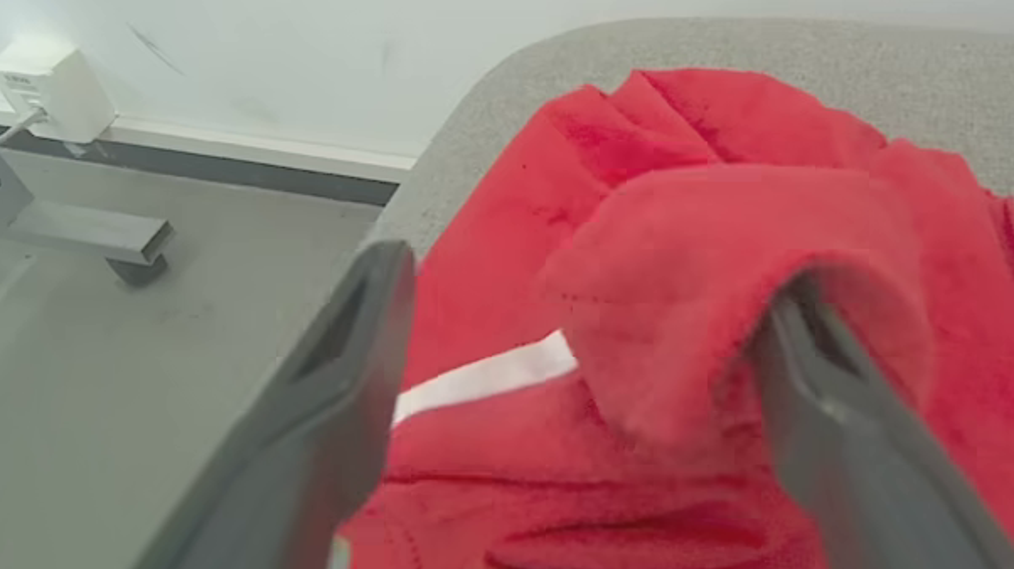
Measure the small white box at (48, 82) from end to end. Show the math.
Physical size ≈ 11.3 cm
Endpoints: (21, 39), (86, 142)
Size in pixels = √((86 - 21)² + (142 - 39)²) = 122 px
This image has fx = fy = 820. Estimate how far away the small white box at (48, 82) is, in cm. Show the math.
Distance from the camera = focal length · physical size / size in pixels = 820 · 11.3 / 122 = 76.0 cm
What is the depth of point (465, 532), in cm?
13.7
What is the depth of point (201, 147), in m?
0.81
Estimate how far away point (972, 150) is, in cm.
28.0
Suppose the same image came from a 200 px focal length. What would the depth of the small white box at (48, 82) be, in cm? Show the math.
Distance from the camera = focal length · physical size / size in pixels = 200 · 11.3 / 122 = 18.5 cm
